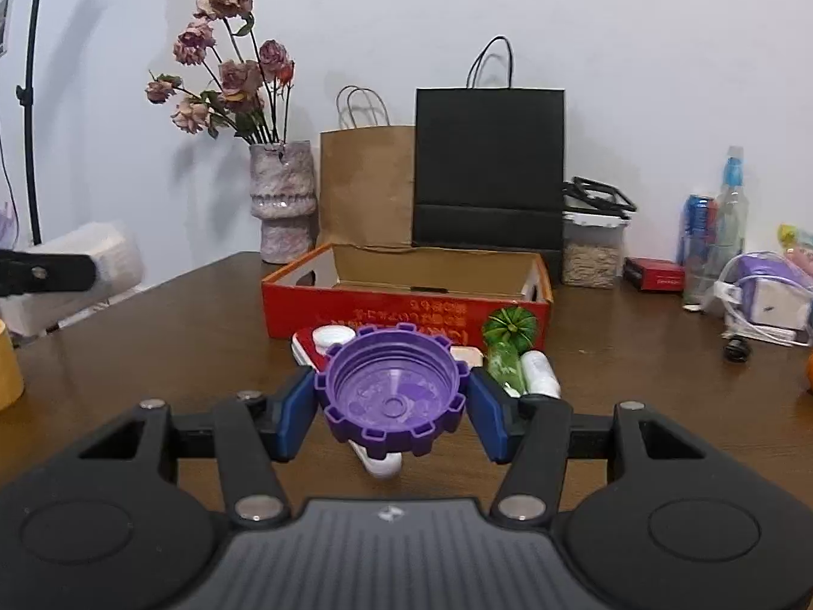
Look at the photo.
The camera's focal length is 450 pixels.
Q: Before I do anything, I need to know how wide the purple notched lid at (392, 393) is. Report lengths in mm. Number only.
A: 45
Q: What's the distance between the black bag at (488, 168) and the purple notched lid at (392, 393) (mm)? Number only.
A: 616
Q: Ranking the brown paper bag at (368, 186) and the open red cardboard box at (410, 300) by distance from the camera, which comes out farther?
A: brown paper bag
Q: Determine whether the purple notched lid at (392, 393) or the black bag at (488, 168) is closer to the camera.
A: purple notched lid
